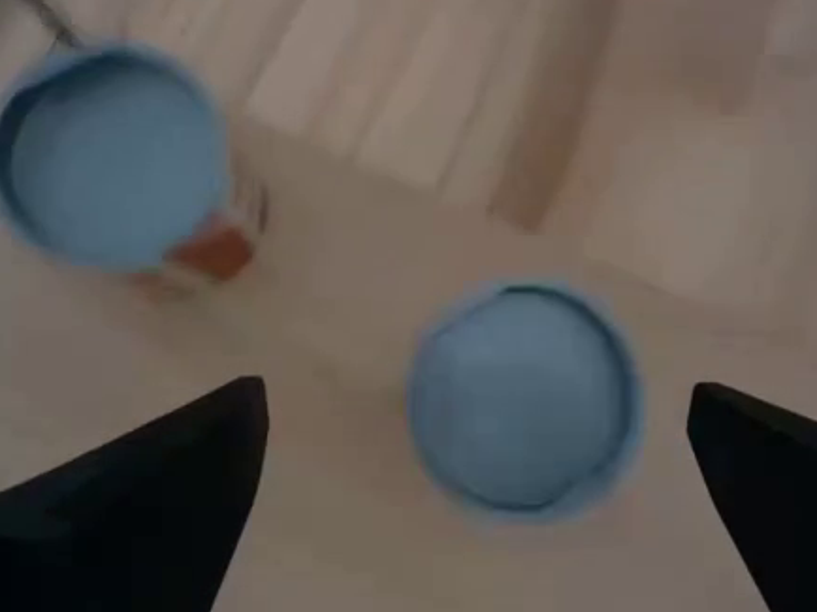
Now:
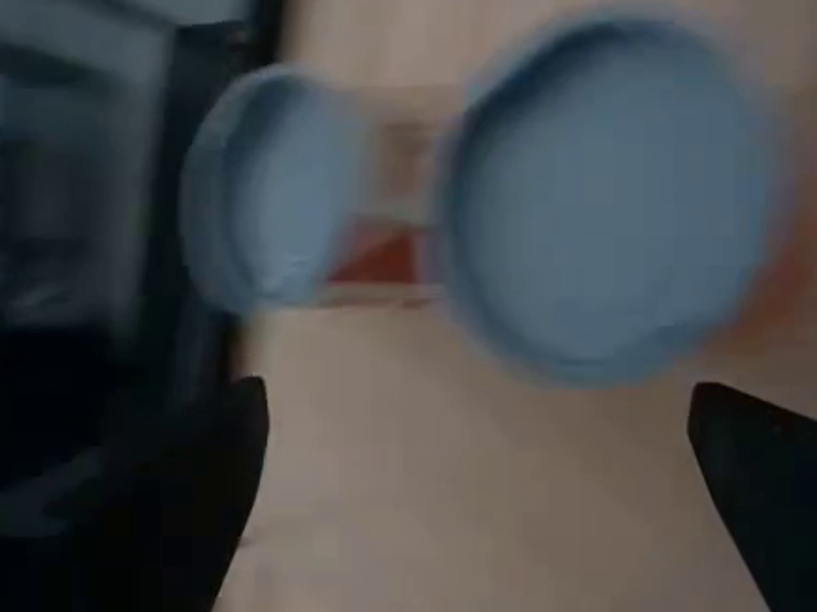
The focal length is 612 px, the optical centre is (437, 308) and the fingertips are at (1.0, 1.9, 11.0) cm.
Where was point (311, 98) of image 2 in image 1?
[169, 92]
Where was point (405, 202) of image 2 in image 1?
[241, 213]
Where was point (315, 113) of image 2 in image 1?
[171, 108]
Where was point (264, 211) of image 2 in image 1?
[54, 162]
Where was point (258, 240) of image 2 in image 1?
[44, 189]
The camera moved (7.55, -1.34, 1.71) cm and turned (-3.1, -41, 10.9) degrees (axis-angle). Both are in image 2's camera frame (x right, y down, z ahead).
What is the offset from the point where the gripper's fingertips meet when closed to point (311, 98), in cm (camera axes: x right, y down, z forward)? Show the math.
Same point in image 1: (169, 92)
Lens distortion: small
With the camera's turn undone = (169, 92) rotated by (3.1, 41, -10.9) degrees = (586, 78)
Shift in x = 586 - 311 = 275 px
Pixels from centre = 586 - 437 = 149 px
Depth = (focal length * move right - pixels from centre * move ahead) / shift = (612 * 7.55 - 149 * 1.71) / 275 = (4620.6 - 254.79) / 275 = 4365.81 / 275 = 15.9 cm
Right of the camera = (x - centre x) * depth / focal length = (311 - 437) * 15.9 / 612 = -3.3 cm
Down from the camera = (y - centre y) * depth / focal length = (98 - 308) * 15.9 / 612 = -5.5 cm
From the fingertips = (right, down, depth) - fingertips = (-3.3, -5.5, 15.9) - (1.0, 1.9, 11.0) = (-4.3, -7.4, 4.9) cm
Between the fingers? no
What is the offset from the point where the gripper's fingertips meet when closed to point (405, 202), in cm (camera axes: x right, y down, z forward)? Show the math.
Same point in image 1: (241, 213)
Lens distortion: small
With the camera's turn undone = (241, 213) rotated by (3.1, 41, -10.9) degrees = (678, 171)
Shift in x = 678 - 405 = 273 px
Pixels from centre = 678 - 437 = 241 px
Depth = (focal length * move right - pixels from centre * move ahead) / shift = (612 * 7.55 - 241 * 1.71) / 273 = (4620.6 - 412.11) / 273 = 4208.49 / 273 = 15.4 cm
Right of the camera = (x - centre x) * depth / focal length = (405 - 437) * 15.4 / 612 = -0.8 cm
Down from the camera = (y - centre y) * depth / focal length = (202 - 308) * 15.4 / 612 = -2.7 cm
From the fingertips = (right, down, depth) - fingertips = (-0.8, -2.7, 15.4) - (1.0, 1.9, 11.0) = (-1.8, -4.6, 4.4) cm
Between the fingers? no
